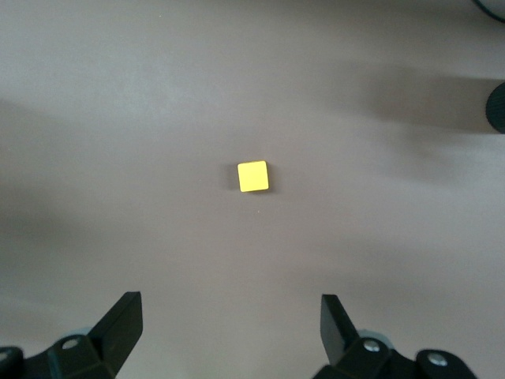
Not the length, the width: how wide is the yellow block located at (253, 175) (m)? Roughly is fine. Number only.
0.05

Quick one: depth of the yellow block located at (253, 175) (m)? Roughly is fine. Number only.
0.54

